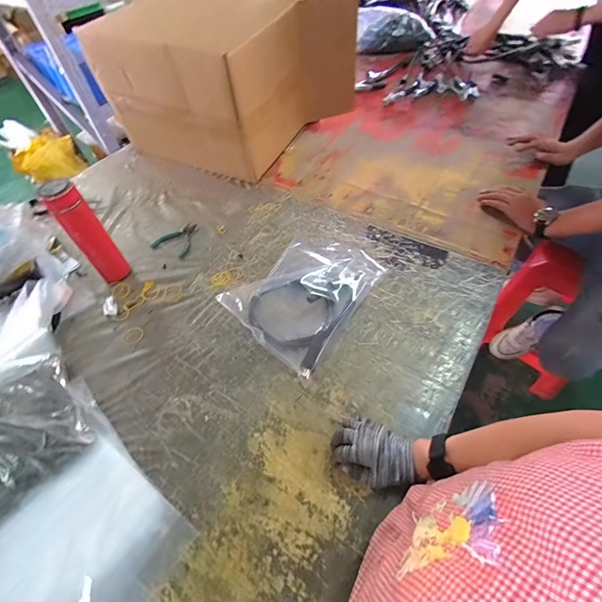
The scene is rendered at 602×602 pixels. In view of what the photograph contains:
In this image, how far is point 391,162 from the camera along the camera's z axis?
98.8 cm

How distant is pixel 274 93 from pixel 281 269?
2.201 ft

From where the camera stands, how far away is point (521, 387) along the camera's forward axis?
4.308 ft

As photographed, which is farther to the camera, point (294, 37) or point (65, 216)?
point (294, 37)

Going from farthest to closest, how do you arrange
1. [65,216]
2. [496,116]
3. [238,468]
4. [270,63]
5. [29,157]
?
1. [29,157]
2. [496,116]
3. [270,63]
4. [65,216]
5. [238,468]

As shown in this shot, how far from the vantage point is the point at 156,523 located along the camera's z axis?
0.487 m

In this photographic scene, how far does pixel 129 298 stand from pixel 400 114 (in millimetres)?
1125

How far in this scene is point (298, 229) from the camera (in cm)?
86.0

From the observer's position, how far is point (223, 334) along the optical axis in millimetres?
678

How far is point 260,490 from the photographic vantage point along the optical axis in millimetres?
509

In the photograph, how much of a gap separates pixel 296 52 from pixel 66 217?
2.588 feet

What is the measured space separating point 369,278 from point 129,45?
819 mm

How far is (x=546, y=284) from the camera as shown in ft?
3.513

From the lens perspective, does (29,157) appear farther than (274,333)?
Yes

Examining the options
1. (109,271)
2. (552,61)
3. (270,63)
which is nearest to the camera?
(109,271)

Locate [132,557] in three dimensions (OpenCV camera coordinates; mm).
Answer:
(-230, 350, 461)

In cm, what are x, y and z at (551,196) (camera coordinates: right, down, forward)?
(76.6, -32.0, 103.3)

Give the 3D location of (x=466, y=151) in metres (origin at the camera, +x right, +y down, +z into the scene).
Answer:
(0.497, -0.449, 1.016)

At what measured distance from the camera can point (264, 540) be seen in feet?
1.547

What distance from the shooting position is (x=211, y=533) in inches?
18.88

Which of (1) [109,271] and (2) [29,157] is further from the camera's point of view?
(2) [29,157]

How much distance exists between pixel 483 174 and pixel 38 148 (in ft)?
7.610

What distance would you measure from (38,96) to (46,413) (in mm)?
2395
